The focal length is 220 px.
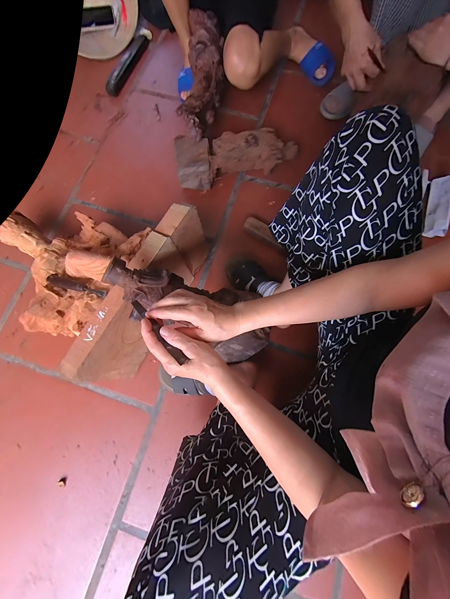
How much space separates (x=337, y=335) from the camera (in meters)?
0.40

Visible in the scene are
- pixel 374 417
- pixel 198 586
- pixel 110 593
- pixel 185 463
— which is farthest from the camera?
pixel 110 593

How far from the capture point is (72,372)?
1.271 feet

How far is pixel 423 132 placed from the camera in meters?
0.70

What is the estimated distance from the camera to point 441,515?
13.3 cm

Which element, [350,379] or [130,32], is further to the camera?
[130,32]

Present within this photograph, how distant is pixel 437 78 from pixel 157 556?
1.14 m

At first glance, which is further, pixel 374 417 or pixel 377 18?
pixel 377 18

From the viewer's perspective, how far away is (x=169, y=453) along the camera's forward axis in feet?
1.85

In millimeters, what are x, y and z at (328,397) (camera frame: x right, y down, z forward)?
(173, 164, 369)

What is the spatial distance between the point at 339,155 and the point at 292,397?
528 millimetres

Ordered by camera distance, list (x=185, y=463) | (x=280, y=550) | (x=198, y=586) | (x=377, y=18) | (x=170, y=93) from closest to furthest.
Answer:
(x=198, y=586)
(x=280, y=550)
(x=185, y=463)
(x=377, y=18)
(x=170, y=93)

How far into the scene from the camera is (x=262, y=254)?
0.70 metres

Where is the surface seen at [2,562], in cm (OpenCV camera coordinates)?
(-51.9, 61.3, 51.4)

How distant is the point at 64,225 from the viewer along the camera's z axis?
2.363 ft

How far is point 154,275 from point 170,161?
0.54 metres

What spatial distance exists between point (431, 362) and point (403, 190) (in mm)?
260

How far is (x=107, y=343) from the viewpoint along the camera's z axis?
431 millimetres

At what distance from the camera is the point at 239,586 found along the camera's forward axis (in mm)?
267

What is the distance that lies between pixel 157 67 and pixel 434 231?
1187mm

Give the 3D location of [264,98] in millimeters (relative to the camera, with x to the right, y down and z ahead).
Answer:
(158, -813, 891)

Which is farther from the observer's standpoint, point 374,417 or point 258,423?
point 258,423

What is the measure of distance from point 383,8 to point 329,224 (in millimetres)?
686
